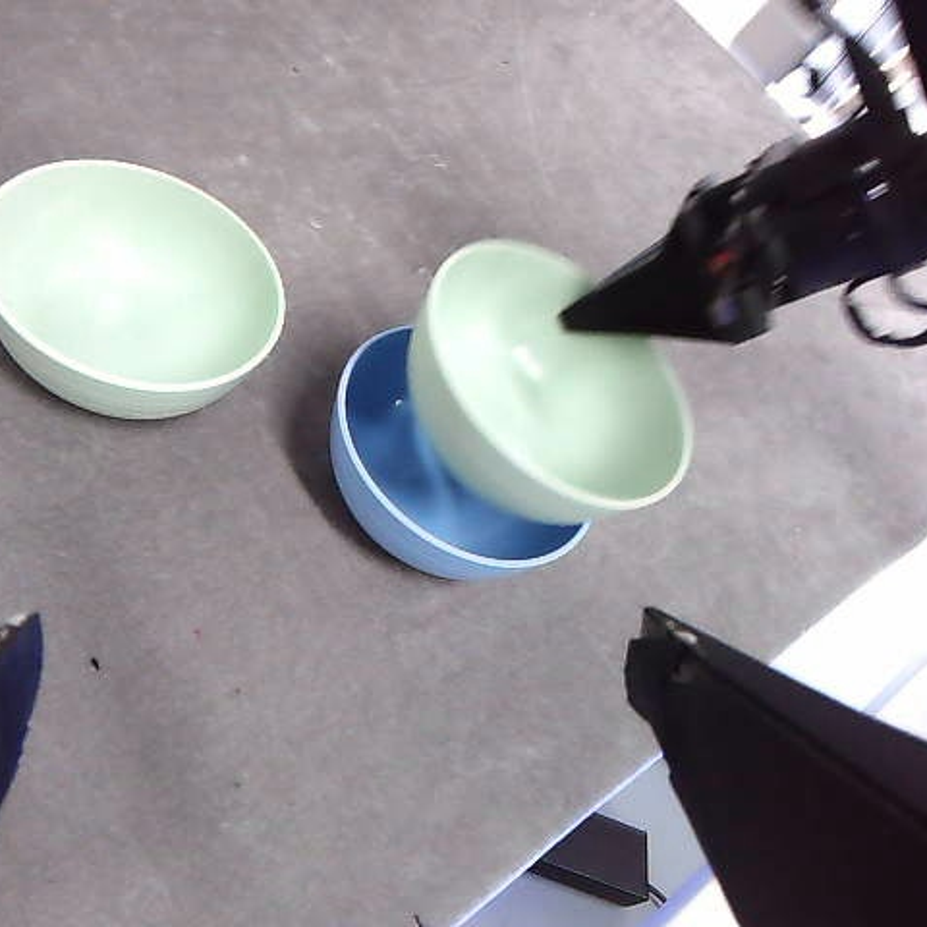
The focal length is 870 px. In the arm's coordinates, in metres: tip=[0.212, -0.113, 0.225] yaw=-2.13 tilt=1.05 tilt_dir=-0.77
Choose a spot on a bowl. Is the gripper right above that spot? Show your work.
Bowl: pixel (130, 290)
Going straight down, the gripper lands at: (118, 922)
Offset right in the picture ≈ -0.041 m
Offset up in the picture ≈ 0.282 m
Picture right, in the arm's axes = (cos(yaw), sin(yaw)) = (cos(-2.13), sin(-2.13)) = (-0.531, -0.848)
Picture up, in the arm's axes = (-sin(yaw), cos(yaw)) = (0.848, -0.531)
Move = offset right * picture right + offset up * picture up = -0.041 * (-0.531, -0.848) + 0.282 * (0.848, -0.531) = (0.261, -0.115) m
Target = tip + move = (0.212, -0.113) + (0.261, -0.115) = (0.473, -0.228) m
Length of the move = sqrt(0.261^2 + (-0.115)^2) = 0.285 m
Lined up (within 0.02 m)? 0.285 >= 0.02, so no
